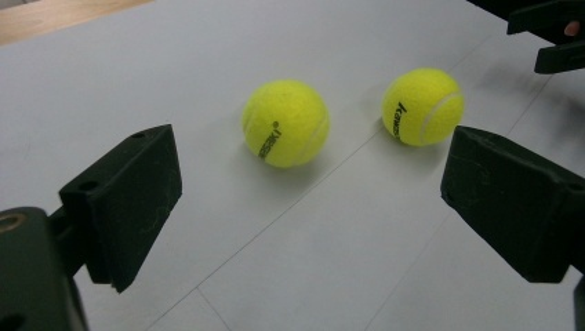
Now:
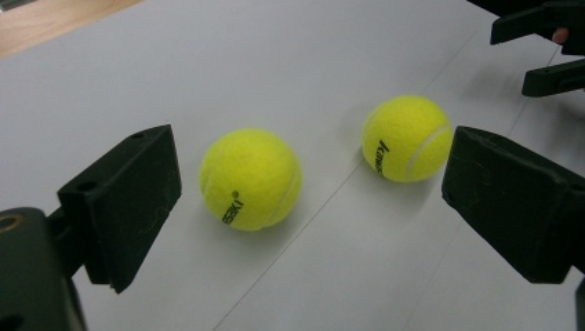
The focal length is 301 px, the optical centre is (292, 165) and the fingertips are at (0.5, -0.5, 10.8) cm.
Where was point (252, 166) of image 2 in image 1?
[291, 102]
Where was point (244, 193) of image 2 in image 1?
[283, 123]
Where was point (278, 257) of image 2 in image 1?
[302, 196]
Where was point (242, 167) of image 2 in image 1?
[283, 102]
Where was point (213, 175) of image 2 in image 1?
[257, 110]
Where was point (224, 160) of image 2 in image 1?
[268, 97]
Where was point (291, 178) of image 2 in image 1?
[322, 119]
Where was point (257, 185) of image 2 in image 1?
[294, 118]
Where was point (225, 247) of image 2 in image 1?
[258, 182]
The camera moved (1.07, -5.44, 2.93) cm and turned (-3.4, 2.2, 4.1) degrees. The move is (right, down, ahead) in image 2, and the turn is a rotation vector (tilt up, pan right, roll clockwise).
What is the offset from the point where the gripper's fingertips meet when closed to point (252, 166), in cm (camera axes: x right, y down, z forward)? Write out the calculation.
Same point in image 1: (291, 102)
Lens distortion: small
Without the rotation = (291, 102) rotated by (3.4, -2.2, -4.1) degrees = (274, 84)
Disparity in y = 84 − 166 = -82 px
Pixels from centre = 84 − 165 = -81 px
Depth = (focal length × move down − pixels from centre × move ahead) / disparity = (301 × (-5.44) − (-81) × 2.93) / (-82) = (-1637.44 − (-237.33)) / (-82) = -1400.11 / (-82) = 17.1 cm
Right of the camera = (x − centre x) × depth / focal length = (252 − 292) × 17.1 / 301 = -2.3 cm
Down from the camera = (y − centre y) × depth / focal length = (166 − 165) × 17.1 / 301 = 0.1 cm
From the fingertips = (right, down, depth) − fingertips = (-2.3, 0.1, 17.1) − (0.5, -0.5, 10.8) = (-2.8, 0.6, 6.3) cm
If I closed now, would that point be between the fingertips? no
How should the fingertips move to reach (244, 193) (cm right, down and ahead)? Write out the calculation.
Same point in image 1: (283, 123)
Lens distortion: small
Without the rotation = (283, 123) rotated by (3.4, -2.2, -4.1) degrees = (268, 106)
Disparity in y = 106 − 193 = -87 px
Pixels from centre = 106 − 165 = -59 px
Depth = (focal length × move down − pixels from centre × move ahead) / disparity = (301 × (-5.44) − (-59) × 2.93) / (-87) = (-1637.44 − (-172.87)) / (-87) = -1464.57 / (-87) = 16.8 cm
Right of the camera = (x − centre x) × depth / focal length = (244 − 292) × 16.8 / 301 = -2.7 cm
Down from the camera = (y − centre y) × depth / focal length = (193 − 165) × 16.8 / 301 = 1.6 cm
From the fingertips = (right, down, depth) − fingertips = (-2.7, 1.6, 16.8) − (0.5, -0.5, 10.8) = (-3.2, 2.1, 6.0) cm
If I closed now, would that point be between the fingertips? no
